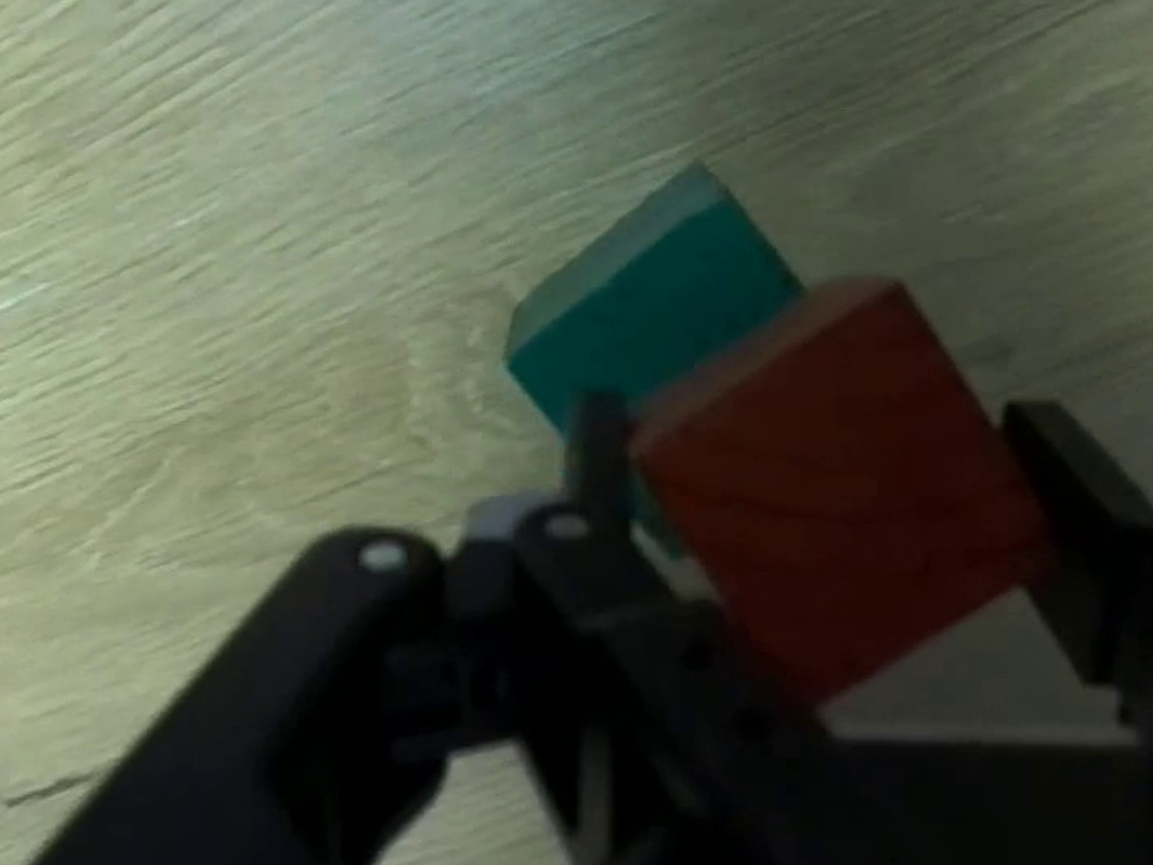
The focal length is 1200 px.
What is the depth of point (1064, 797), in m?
0.09
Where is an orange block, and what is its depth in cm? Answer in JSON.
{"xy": [850, 510], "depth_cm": 15.4}
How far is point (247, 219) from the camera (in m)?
0.25
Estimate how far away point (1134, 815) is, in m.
0.09
